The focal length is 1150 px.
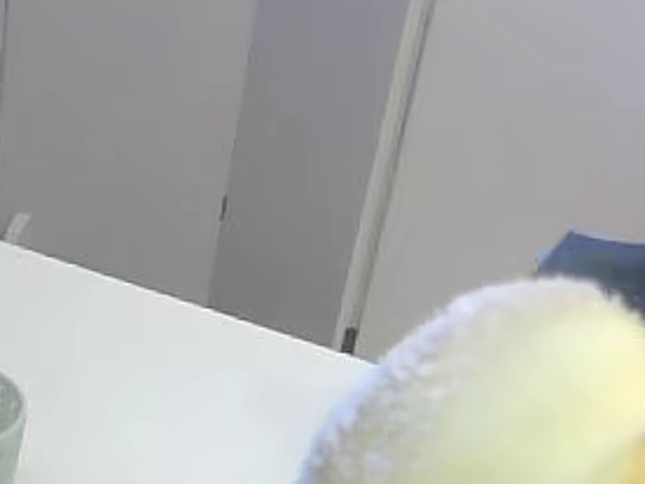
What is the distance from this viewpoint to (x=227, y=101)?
1.770 meters

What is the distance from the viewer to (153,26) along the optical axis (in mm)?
1737

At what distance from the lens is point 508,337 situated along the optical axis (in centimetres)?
9.6

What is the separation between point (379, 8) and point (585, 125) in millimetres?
294

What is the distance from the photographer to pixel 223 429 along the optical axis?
67.2 centimetres

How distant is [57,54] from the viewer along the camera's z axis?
70.38 inches

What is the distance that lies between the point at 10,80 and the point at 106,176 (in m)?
0.195

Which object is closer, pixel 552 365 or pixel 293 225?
pixel 552 365

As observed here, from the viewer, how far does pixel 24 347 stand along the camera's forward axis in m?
0.716

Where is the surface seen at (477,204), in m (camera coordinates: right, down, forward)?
(0.202, -0.049, 1.486)

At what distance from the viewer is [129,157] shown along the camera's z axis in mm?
1848

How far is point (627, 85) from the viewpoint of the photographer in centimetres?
138.9

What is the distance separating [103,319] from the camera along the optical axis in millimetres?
756

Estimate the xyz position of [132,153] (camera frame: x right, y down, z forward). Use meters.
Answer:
(-0.291, -0.136, 1.843)

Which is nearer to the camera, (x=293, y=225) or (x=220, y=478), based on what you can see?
(x=220, y=478)

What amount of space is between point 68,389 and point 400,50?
2.739ft

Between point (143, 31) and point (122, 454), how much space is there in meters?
1.194

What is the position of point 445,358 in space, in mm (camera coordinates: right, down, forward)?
(10, 10, 97)

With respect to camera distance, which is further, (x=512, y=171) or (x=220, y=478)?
(x=512, y=171)

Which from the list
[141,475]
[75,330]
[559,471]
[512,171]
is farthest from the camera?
[512,171]

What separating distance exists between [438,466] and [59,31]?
5.759 ft

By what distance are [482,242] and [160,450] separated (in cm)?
92.1

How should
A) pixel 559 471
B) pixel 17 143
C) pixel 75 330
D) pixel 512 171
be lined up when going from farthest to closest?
pixel 17 143 → pixel 512 171 → pixel 75 330 → pixel 559 471
